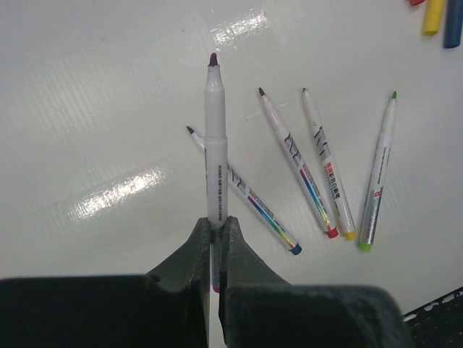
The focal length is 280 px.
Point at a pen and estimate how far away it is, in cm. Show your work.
Position in the image: (325, 220)
Opposite edges: (260, 87), (333, 237)
Span in pixels = √((333 - 260)² + (237 - 87)²) = 167 px
Actual span ≈ 13.5 cm
Depth = focal length · actual span / span in pixels = 280 · 13.5 / 167 = 22.6 cm
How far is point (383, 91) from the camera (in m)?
0.23
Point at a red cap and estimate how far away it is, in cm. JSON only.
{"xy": [331, 233], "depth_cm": 23.2}
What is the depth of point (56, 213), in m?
0.22
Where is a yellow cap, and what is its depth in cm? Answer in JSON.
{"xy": [428, 30], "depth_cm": 22.6}
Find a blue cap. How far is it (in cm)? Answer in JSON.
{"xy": [452, 36], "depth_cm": 22.7}
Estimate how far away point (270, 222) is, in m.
0.22
